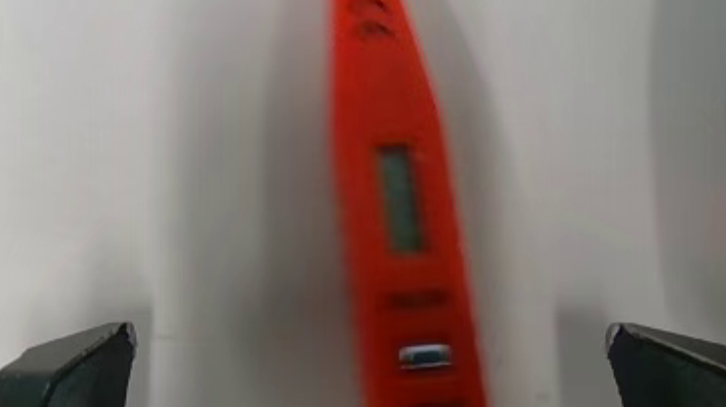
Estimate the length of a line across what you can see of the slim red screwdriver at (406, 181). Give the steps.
Actual size: about 1.5 cm
Edges: (336, 193), (451, 175)
Size in pixels = sqrt((451 - 336)^2 + (193 - 175)^2) = 116 px
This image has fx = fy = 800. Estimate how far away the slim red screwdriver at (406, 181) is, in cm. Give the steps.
Distance from the camera = focal length * actual size / size in pixels = 800 * 1.5 / 116 = 10.3 cm
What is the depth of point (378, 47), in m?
0.107
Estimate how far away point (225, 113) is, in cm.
11.1
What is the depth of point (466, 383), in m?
0.099
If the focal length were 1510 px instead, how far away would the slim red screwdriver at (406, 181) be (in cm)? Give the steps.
Distance from the camera = focal length * actual size / size in pixels = 1510 * 1.5 / 116 = 19.5 cm
